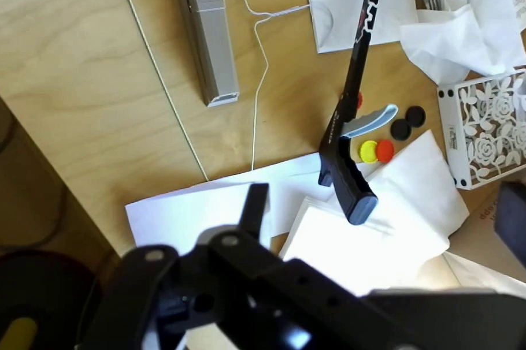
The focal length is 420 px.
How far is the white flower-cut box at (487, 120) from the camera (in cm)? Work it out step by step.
Physical size ~ 15.4 cm
Edge pixels: (480, 78), (498, 178)
Size in pixels = sqrt((498 - 480)**2 + (178 - 78)**2) = 102 px
Depth = focal length * physical size / size in pixels = 420 * 15.4 / 102 = 63.4 cm
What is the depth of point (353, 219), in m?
0.428
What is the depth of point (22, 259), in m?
1.044
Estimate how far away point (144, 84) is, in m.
0.461
